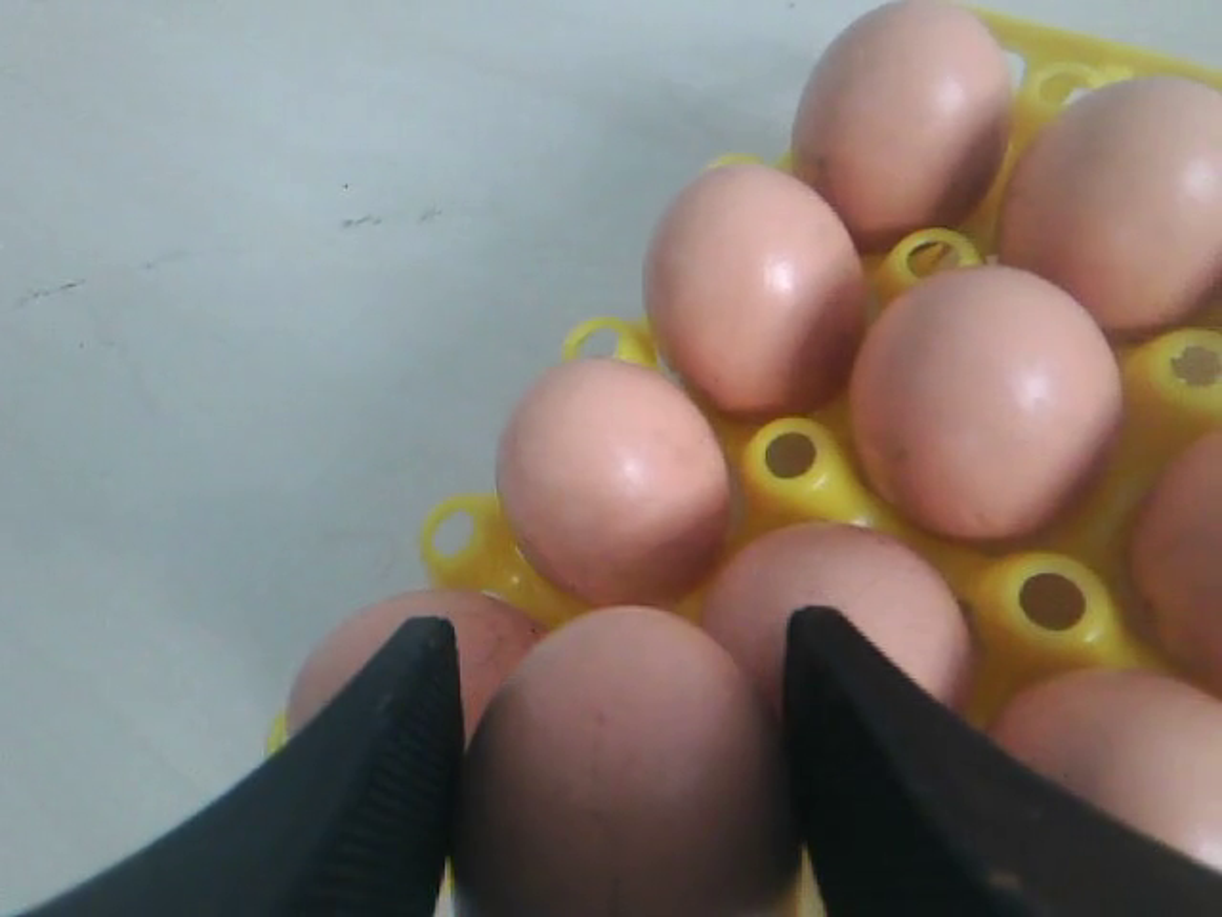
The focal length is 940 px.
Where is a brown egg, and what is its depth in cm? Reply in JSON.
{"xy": [625, 784], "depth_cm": 10.0}
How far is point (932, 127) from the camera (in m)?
0.175
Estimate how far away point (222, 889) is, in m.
0.065
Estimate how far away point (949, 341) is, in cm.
14.5
